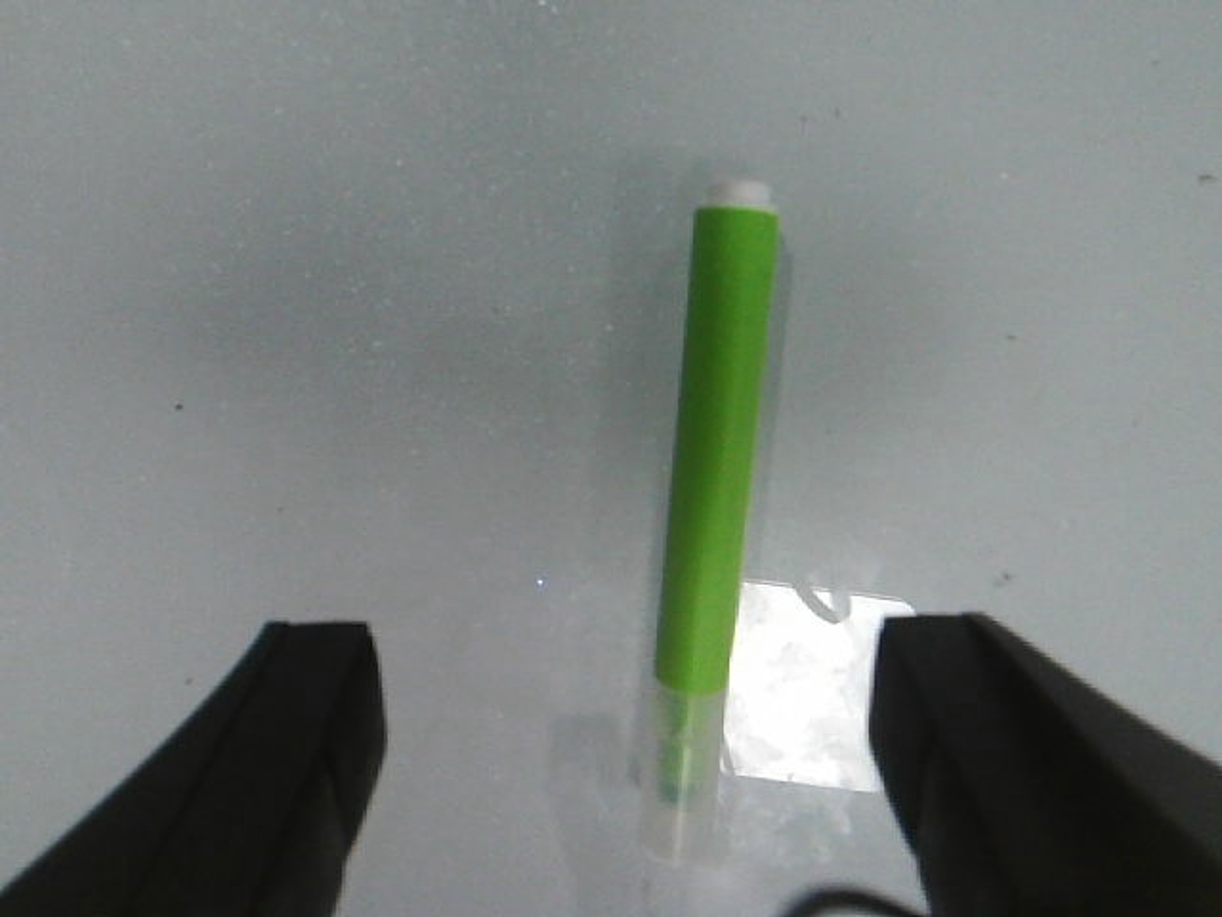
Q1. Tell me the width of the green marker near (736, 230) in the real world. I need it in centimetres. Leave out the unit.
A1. 1.5

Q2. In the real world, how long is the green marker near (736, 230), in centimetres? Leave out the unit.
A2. 13.9

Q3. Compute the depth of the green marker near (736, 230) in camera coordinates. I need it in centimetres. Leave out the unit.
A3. 16.8

